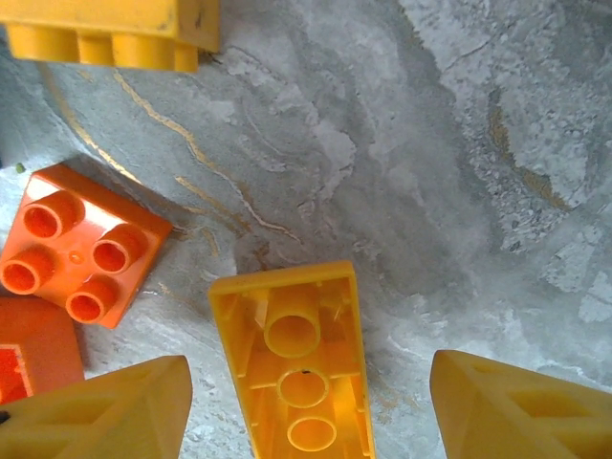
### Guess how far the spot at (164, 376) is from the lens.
~3.1 inches

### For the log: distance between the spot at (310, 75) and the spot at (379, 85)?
~0.6 inches

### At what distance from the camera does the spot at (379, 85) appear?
~3.4 inches

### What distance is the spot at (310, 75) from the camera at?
~3.4 inches

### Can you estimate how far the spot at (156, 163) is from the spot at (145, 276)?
~1.2 inches

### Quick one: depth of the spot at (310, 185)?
~3.7 inches

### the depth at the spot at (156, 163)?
~3.6 inches

